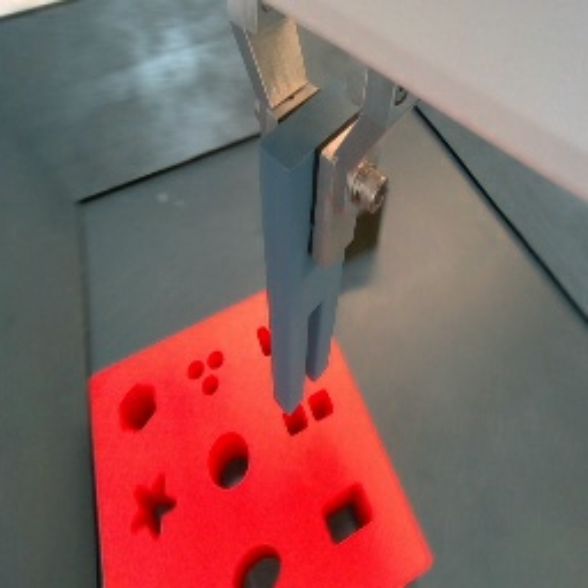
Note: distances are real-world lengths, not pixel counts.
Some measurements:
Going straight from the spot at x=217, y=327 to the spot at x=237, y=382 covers 0.052 metres.
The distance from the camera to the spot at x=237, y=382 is 0.333 metres.
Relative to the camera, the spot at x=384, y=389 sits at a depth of 0.376 metres.
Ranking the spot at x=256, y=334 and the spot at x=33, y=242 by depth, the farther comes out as the spot at x=33, y=242.
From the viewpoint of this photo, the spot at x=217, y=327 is 0.361 metres away.
